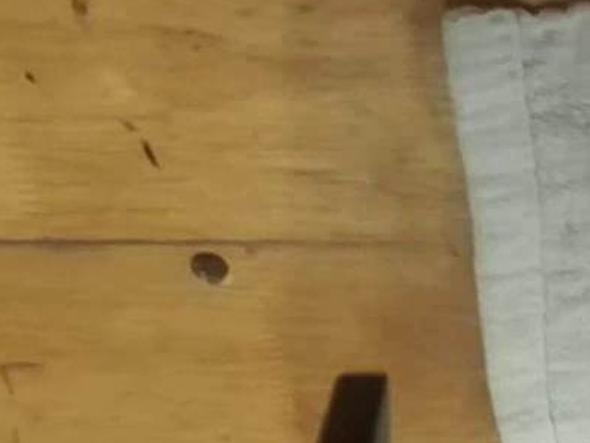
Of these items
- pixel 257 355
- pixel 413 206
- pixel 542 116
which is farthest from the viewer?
pixel 257 355

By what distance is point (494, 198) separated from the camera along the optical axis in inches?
10.16

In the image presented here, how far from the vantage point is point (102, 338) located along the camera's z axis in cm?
31.0

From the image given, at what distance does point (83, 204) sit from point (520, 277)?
0.110 m

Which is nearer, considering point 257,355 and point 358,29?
point 358,29

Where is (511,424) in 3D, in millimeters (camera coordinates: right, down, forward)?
(60, 56, 298)

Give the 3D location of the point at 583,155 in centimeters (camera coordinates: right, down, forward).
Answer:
(6.6, -1.5, 24.7)

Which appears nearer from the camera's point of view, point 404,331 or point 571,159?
point 571,159

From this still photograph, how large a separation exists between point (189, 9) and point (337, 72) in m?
0.034

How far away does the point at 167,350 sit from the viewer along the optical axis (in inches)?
12.13

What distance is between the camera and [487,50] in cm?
23.8

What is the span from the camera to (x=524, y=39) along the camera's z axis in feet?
0.770

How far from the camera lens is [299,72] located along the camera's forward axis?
9.98 inches

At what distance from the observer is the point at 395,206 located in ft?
0.878

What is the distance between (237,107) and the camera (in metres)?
0.262

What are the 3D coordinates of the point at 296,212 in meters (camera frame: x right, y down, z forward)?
(0.001, -0.002, 0.275)

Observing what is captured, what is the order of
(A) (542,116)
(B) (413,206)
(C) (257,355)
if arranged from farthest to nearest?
(C) (257,355) → (B) (413,206) → (A) (542,116)

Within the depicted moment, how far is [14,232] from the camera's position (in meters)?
0.295

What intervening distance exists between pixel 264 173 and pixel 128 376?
81 millimetres

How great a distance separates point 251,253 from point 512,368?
7.5 centimetres

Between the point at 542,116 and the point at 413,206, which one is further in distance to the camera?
the point at 413,206

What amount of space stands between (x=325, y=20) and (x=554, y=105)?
5.4 centimetres

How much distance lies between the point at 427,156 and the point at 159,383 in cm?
10.8
